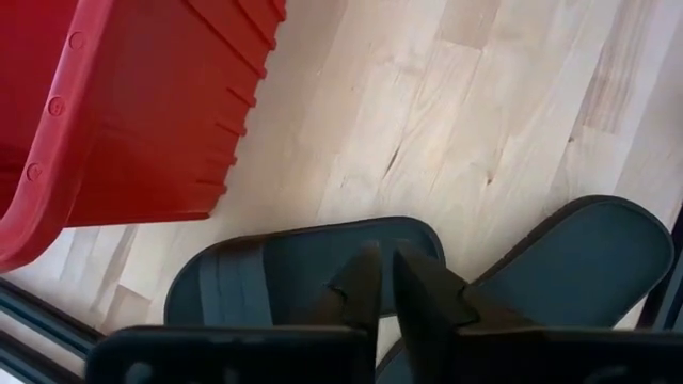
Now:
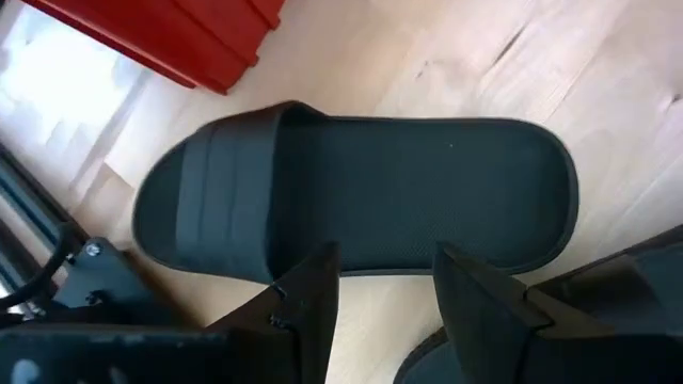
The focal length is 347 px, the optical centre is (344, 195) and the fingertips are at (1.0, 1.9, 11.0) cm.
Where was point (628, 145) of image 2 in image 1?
[471, 212]
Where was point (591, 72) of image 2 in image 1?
[443, 170]
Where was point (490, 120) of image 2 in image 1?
[388, 218]
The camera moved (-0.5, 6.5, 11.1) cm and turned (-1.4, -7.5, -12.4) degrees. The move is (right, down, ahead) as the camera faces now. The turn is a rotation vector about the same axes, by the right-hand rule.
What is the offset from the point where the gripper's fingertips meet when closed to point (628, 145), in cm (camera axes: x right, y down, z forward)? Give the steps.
Match in image 1: (471, 212)
Lens distortion: small
With the camera's turn undone = (471, 212) rotated by (1.4, 7.5, 12.4) degrees = (519, 238)
Parallax in x = 519 - 628 = -109 px
Pixels from centre = 519 - 344 = 175 px
Depth = (focal length * move right - pixels from centre * move ahead) / parallax = (347 * (-0.5) - 175 * 11.1) / (-109) = (-173.5 - 1942.5) / (-109) = -2116 / (-109) = 19.4 cm
Right of the camera: about 16.1 cm
Down from the camera: about -2.8 cm
Offset = (right, down, depth) - fingertips = (16.1, -2.8, 19.4) - (1.0, 1.9, 11.0) = (15.1, -4.7, 8.4) cm
Would the fingertips close on that exact spot? no
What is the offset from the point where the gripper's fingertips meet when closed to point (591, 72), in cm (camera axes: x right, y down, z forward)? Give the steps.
Match in image 1: (443, 170)
Lens distortion: small
With the camera's turn undone = (443, 170) rotated by (1.4, 7.5, 12.4) degrees = (498, 188)
Parallax in y = 188 - 72 = 116 px
Pixels from centre = 188 - 195 = -7 px
Depth = (focal length * move down - pixels from centre * move ahead) / parallax = (347 * 6.5 - (-7) * 11.1) / 116 = (2255.5 - (-77.7)) / 116 = 2333.2 / 116 = 20.1 cm
Right of the camera: about 14.5 cm
Down from the camera: about -7.3 cm
Offset = (right, down, depth) - fingertips = (14.5, -7.3, 20.1) - (1.0, 1.9, 11.0) = (13.5, -9.2, 9.1) cm
Would the fingertips close on that exact spot? no
